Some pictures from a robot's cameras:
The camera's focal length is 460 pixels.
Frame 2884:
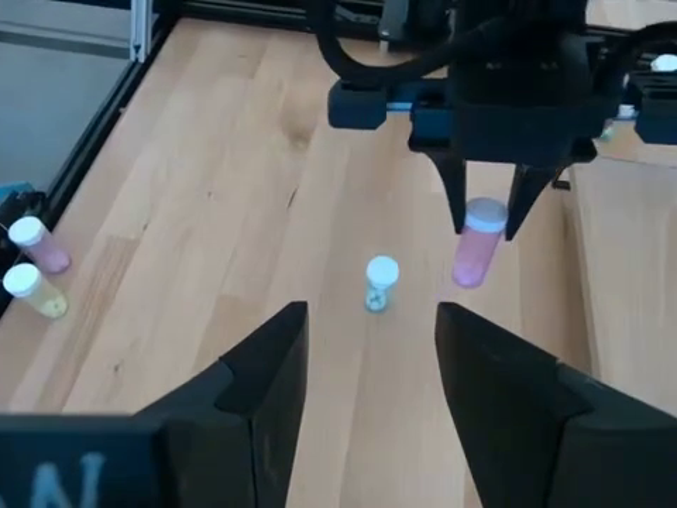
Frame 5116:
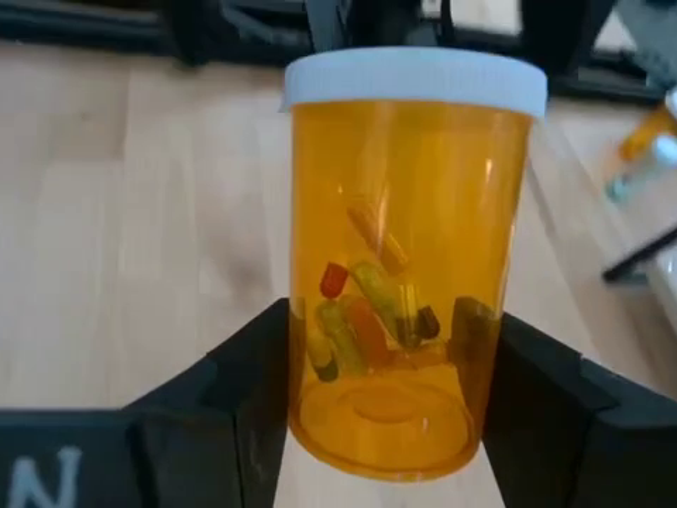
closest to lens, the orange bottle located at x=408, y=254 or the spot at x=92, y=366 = orange bottle located at x=408, y=254
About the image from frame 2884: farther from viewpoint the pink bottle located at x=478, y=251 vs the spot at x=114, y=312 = spot at x=114, y=312
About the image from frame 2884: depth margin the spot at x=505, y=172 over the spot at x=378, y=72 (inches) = 11.1
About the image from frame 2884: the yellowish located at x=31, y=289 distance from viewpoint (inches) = 14.2
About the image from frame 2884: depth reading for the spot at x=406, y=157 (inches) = 20.5
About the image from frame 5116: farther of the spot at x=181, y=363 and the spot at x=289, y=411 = spot at x=181, y=363
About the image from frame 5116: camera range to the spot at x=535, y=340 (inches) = 3.4
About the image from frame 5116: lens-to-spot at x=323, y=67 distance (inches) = 2.6
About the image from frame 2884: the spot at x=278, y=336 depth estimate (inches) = 3.4
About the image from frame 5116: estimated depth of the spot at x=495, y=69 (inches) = 2.5
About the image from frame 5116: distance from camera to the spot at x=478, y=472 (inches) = 10.7
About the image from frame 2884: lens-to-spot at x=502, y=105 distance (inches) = 6.4
